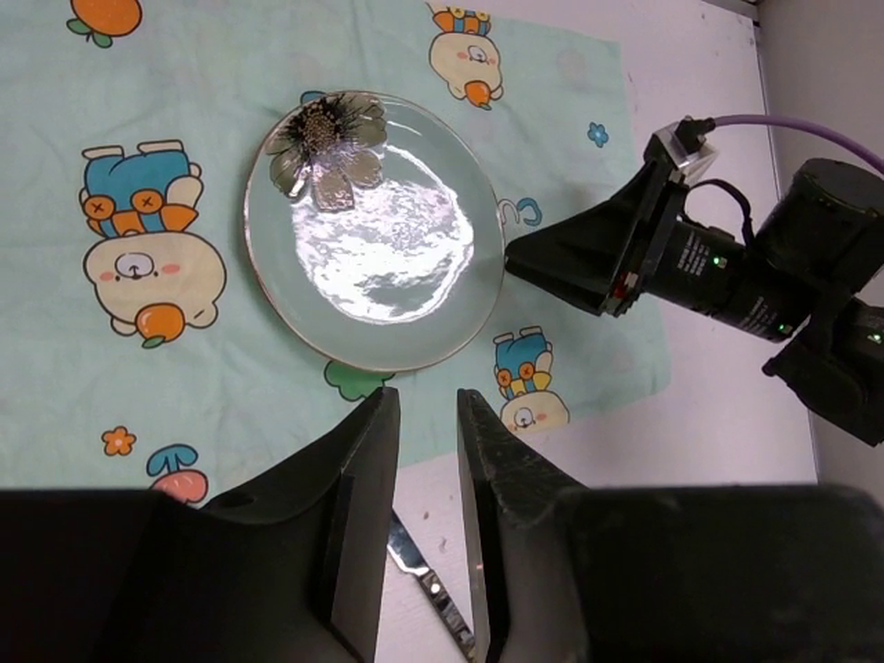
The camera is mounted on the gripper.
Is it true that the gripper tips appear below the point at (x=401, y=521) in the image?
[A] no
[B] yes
[A]
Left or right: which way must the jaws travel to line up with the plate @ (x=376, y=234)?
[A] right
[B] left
[B]
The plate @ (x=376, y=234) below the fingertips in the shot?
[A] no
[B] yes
[A]
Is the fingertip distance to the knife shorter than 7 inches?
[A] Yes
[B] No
[B]
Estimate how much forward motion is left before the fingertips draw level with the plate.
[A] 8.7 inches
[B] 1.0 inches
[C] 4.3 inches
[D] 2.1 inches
[A]
